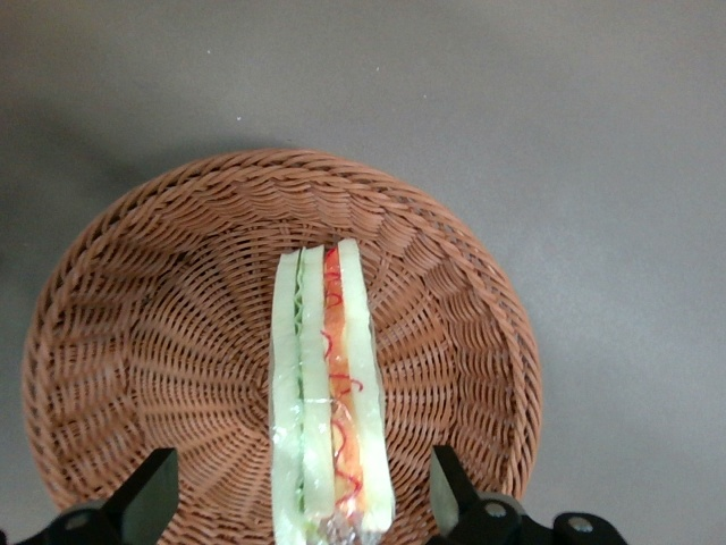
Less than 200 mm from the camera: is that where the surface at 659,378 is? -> Nope.
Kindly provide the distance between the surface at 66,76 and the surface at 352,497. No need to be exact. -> Approx. 294 mm.
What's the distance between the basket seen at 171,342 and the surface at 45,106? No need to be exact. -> Approx. 167 mm.
